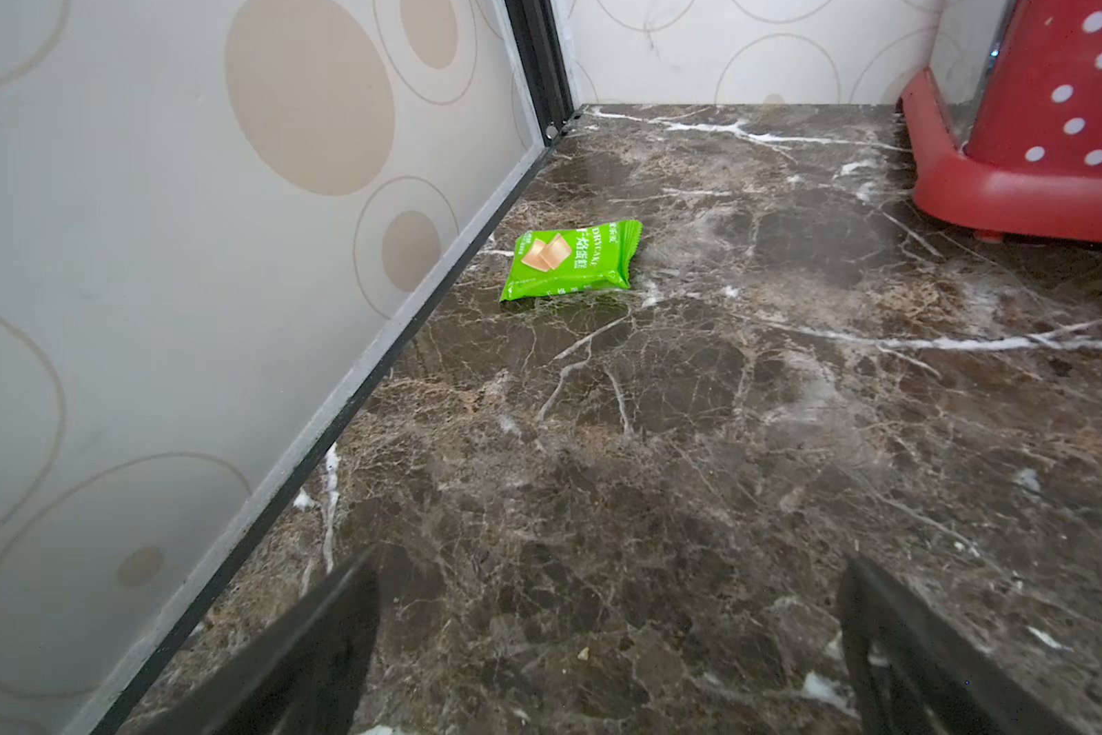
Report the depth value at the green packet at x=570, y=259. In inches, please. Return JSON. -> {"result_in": 10.6}
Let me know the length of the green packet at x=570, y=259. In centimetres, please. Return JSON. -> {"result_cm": 7.5}
